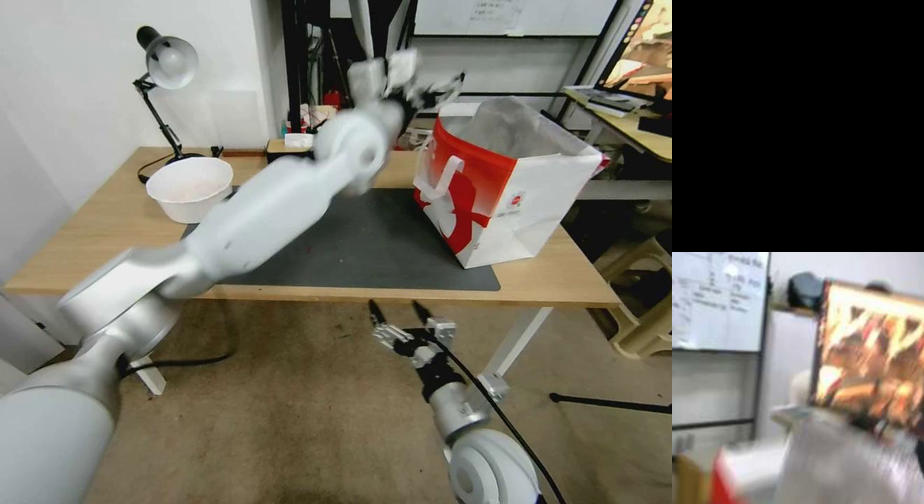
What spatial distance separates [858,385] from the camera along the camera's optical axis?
4.696 ft

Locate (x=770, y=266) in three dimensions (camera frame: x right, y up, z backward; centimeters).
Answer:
(-22.6, 64.4, -296.8)

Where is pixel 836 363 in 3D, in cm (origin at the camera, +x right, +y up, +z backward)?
(14.0, 3.7, -144.8)

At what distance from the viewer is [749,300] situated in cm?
283.2

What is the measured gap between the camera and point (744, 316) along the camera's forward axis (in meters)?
2.83

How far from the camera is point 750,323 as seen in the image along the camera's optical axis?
9.440ft

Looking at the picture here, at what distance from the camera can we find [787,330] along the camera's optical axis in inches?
124.62

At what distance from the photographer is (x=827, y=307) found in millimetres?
1443

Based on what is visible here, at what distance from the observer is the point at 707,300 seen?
2631 millimetres

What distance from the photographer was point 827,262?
326.8cm

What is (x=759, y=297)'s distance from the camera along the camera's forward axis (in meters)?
2.88
